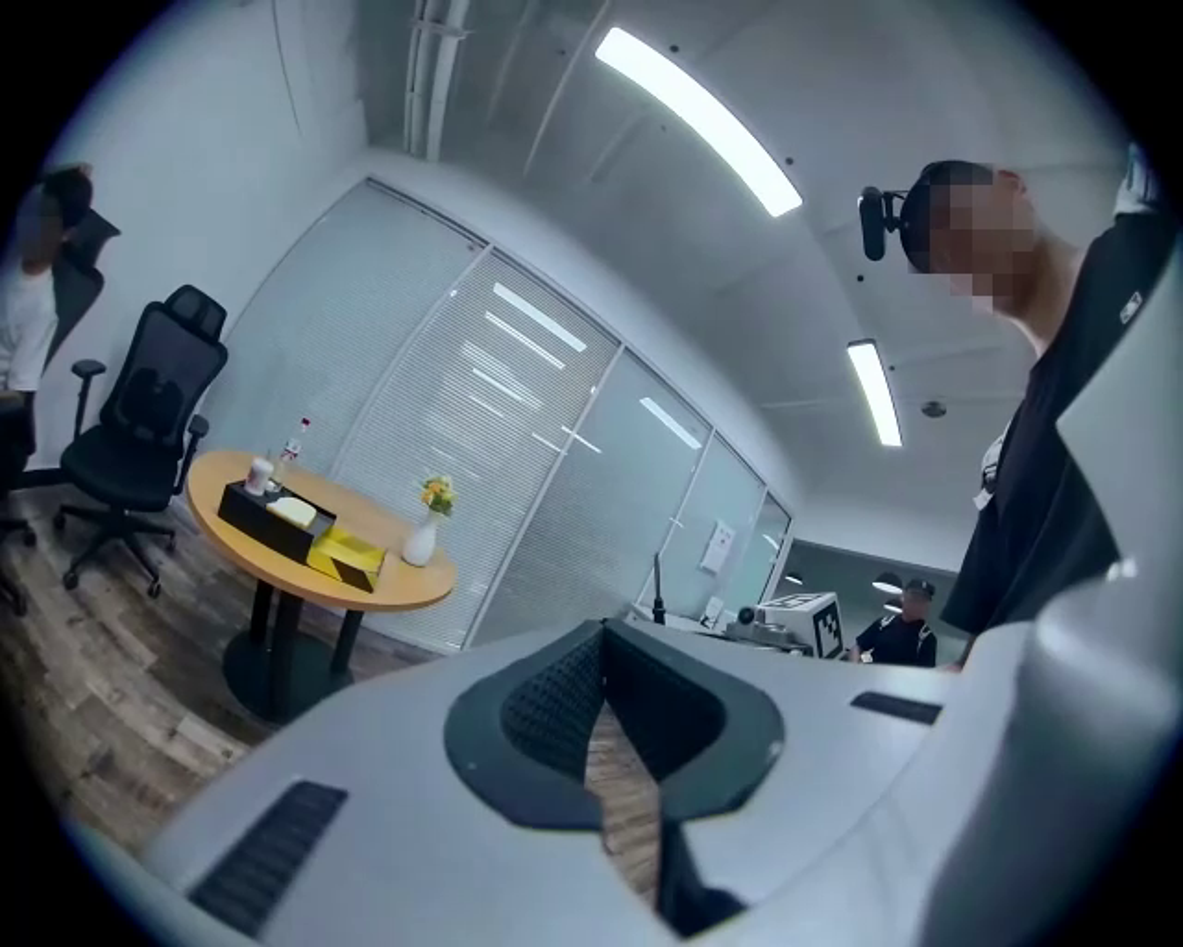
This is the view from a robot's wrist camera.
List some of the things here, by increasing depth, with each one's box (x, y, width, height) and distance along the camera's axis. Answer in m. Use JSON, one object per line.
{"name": "yellow flower", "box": [421, 475, 34, 39], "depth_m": 0.830}
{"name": "white flower vase", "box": [401, 510, 43, 58], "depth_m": 0.834}

